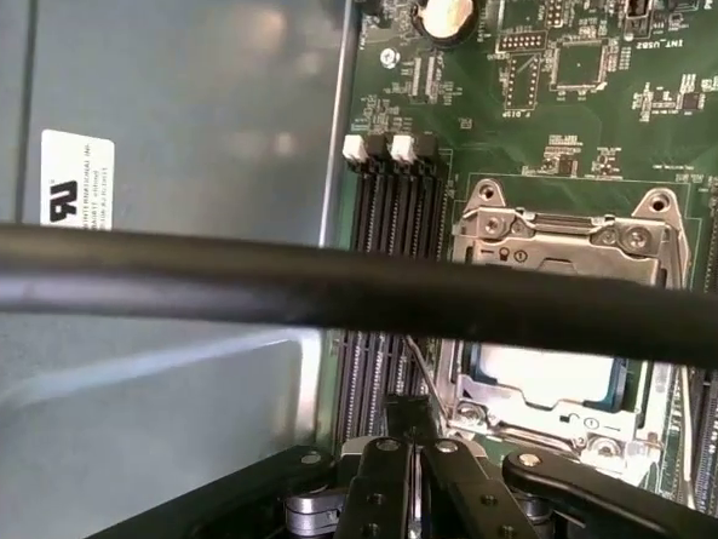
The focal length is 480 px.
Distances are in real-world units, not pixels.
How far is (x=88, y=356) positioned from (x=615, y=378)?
153mm

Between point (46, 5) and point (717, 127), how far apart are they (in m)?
0.18

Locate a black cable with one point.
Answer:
(224,282)

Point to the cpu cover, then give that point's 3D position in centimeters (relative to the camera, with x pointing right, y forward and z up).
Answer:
[570, 240], at (7.0, 15.7, 1.0)

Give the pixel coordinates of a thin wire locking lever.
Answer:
[426,374]

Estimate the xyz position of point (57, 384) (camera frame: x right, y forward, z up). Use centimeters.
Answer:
(-7.0, 11.2, -2.7)

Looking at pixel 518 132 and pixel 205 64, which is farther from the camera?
pixel 518 132

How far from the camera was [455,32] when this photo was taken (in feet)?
0.57

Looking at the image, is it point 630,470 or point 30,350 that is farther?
point 630,470

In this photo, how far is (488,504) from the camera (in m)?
0.09

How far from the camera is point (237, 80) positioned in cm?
14.8

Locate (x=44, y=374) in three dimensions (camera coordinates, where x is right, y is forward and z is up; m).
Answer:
(-0.071, 0.109, -0.024)

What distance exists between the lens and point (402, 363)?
191 mm

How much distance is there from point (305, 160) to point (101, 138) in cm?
8.4

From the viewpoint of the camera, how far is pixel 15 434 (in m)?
0.11

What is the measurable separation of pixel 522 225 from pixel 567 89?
0.05 m

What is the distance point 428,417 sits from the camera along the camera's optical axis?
140 millimetres

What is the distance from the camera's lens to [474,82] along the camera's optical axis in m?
0.18

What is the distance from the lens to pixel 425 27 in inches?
7.08

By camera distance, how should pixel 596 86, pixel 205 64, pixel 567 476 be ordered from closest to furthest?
pixel 567 476, pixel 205 64, pixel 596 86
